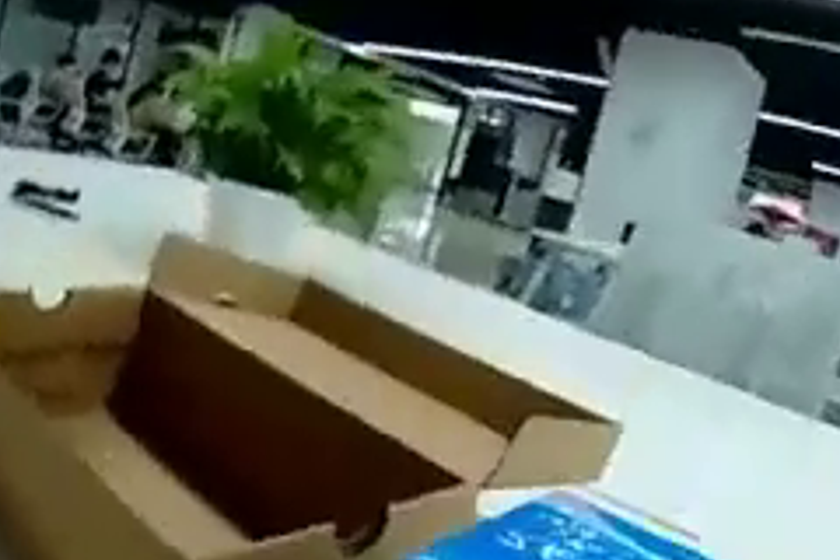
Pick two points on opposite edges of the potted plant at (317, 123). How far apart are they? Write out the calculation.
Real size ≈ 27.8 cm
Endpoints: (202, 166), (396, 95)
Apparent size = sqrt((396 - 202)^2 + (166 - 95)^2) = 207 px
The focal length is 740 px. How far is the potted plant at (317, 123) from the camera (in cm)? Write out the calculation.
Distance = focal length * real size / apparent size = 740 * 27.8 / 207 = 99.4 cm
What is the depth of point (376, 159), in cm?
97.3
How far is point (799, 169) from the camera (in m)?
5.51
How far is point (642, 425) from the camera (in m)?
0.81
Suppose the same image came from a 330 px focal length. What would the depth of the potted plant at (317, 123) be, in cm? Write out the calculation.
Distance = focal length * real size / apparent size = 330 * 27.8 / 207 = 44.3 cm
